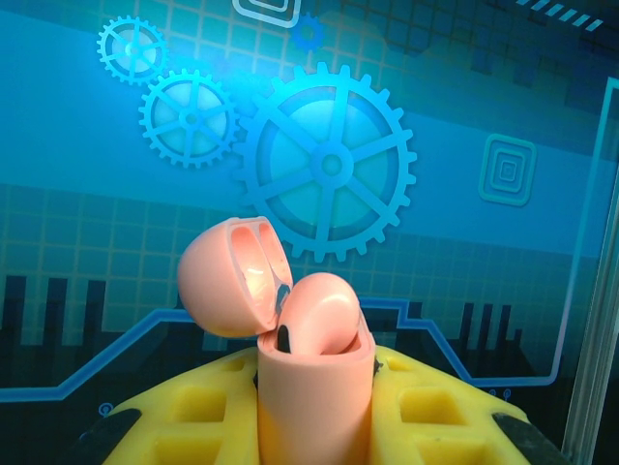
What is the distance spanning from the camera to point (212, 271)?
75 millimetres

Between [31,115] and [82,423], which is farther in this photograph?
[82,423]

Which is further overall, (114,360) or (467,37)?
(467,37)

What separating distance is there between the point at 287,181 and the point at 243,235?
462 millimetres

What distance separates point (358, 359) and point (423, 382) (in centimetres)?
1.6

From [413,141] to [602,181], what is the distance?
428 millimetres

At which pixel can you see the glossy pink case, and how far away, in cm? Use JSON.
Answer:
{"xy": [314, 421], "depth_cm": 6.3}

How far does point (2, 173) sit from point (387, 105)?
513 mm

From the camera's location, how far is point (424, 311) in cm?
63.5

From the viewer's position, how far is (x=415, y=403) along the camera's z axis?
7.0 cm

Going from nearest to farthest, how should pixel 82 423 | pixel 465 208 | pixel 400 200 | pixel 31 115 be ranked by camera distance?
pixel 31 115
pixel 82 423
pixel 400 200
pixel 465 208

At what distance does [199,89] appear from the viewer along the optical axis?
0.490m

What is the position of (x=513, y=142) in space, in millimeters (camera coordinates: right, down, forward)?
(358, -156, 656)

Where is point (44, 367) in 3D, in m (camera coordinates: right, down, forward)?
(-0.330, 0.169, 0.464)

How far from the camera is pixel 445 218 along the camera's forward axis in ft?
2.066

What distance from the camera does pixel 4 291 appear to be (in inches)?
17.47

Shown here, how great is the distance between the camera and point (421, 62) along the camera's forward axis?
0.586 meters

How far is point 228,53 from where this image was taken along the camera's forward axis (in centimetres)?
49.7
